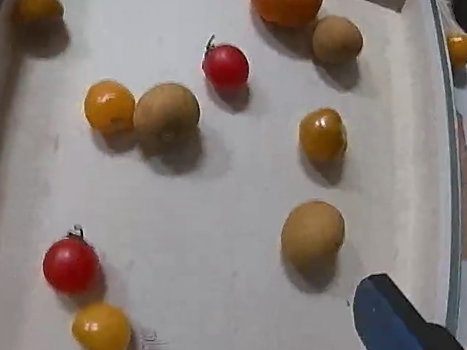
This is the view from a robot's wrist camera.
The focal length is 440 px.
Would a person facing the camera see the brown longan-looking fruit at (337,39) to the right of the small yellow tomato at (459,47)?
Yes

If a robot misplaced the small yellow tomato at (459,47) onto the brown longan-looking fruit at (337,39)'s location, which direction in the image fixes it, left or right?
Right

